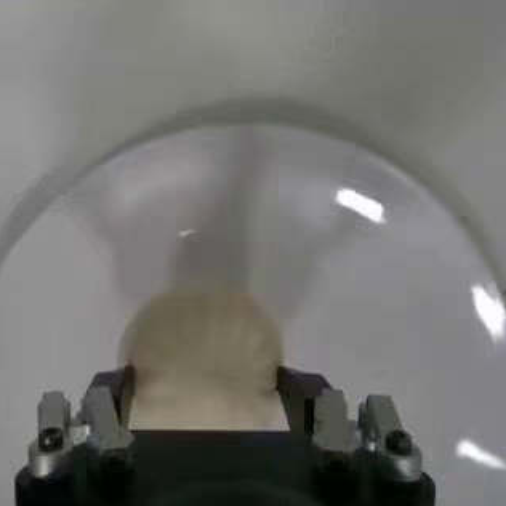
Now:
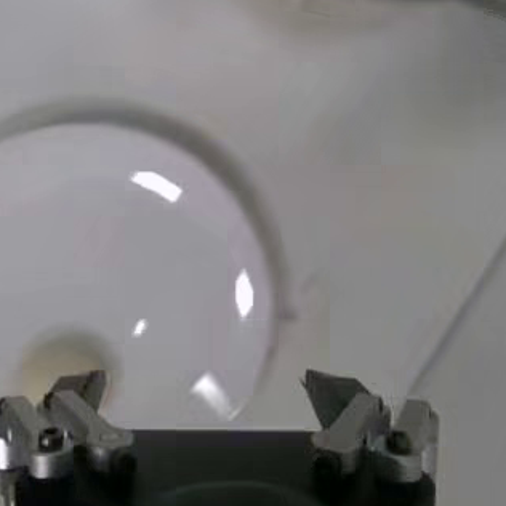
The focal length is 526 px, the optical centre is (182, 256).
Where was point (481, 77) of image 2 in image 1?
out of view
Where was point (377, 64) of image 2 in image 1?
out of view
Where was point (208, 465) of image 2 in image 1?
on the gripper
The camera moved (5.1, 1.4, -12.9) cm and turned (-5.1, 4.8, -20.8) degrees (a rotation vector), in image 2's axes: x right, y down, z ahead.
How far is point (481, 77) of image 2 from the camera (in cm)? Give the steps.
Match in image 1: out of view, so can't triangulate
Estimated depth ≈ 47.4 cm
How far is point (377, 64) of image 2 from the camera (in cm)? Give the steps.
Match in image 1: out of view, so can't triangulate
Estimated depth ≈ 45.9 cm
